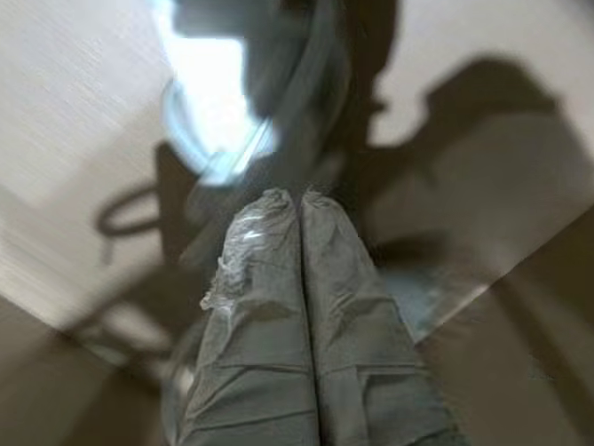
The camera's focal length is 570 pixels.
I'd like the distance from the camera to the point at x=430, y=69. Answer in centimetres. 20.7 cm
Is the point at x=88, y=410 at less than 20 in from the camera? Yes
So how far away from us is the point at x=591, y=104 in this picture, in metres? 0.219 m
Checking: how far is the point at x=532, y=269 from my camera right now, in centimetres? 24.4 cm
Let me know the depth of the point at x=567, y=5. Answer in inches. 8.0 in
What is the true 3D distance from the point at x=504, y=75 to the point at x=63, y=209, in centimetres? 17.6 cm
